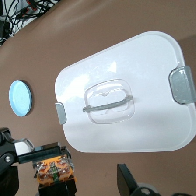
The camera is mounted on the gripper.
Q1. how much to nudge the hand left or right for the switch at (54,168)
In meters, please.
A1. That's 0.012 meters left.

